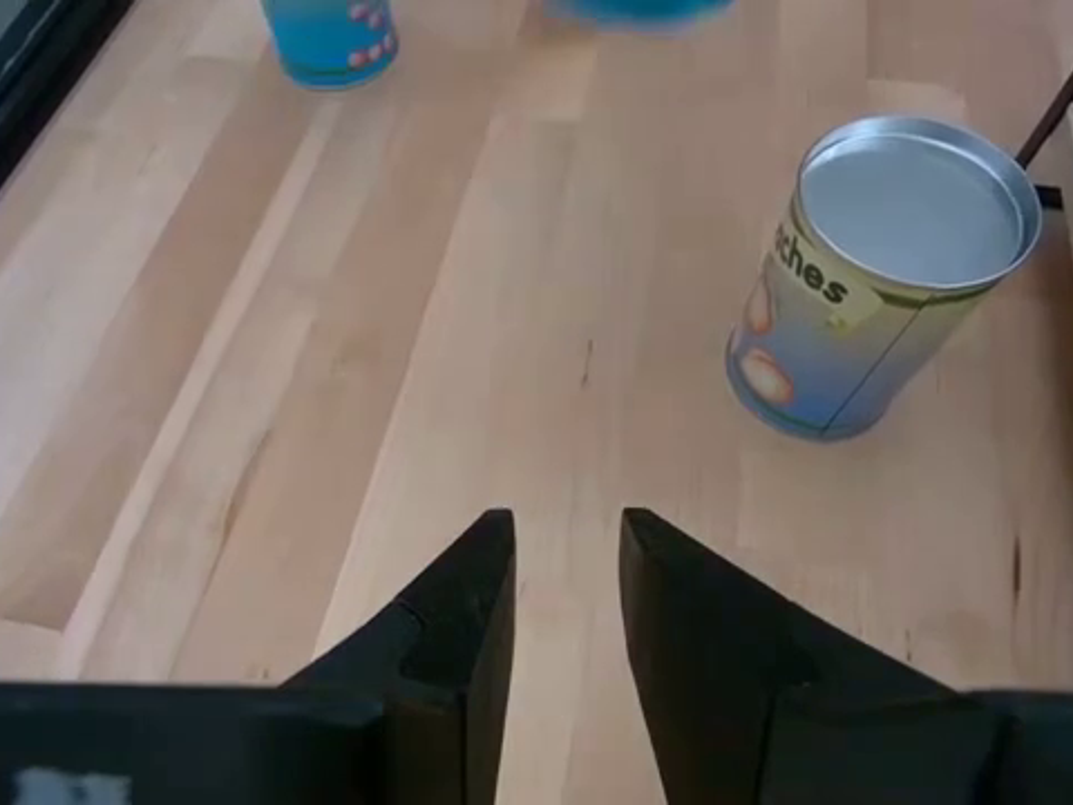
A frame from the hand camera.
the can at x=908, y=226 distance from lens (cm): 21
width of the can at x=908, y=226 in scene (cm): 6
